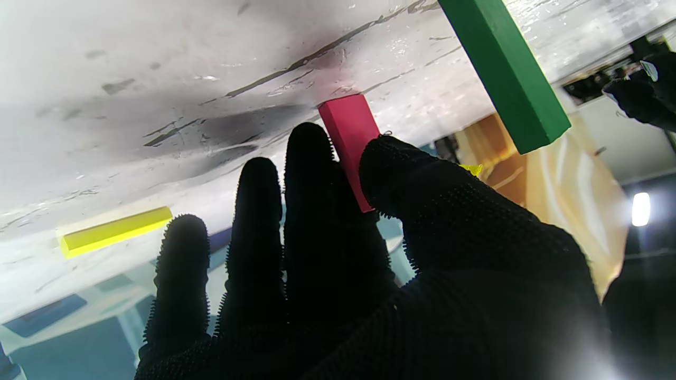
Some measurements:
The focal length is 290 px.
Query: Check which of the small pink-red rectangular domino at 348,138 and the spot at pixel 208,113 is farther from the camera.
Result: small pink-red rectangular domino at 348,138
Query: Camera distance of the yellow rectangular domino at 113,230, in inches? Number only.
Result: 5.0
Query: What's the depth of the spot at pixel 242,356 in this frame, in inches? Number only.
Result: 3.3
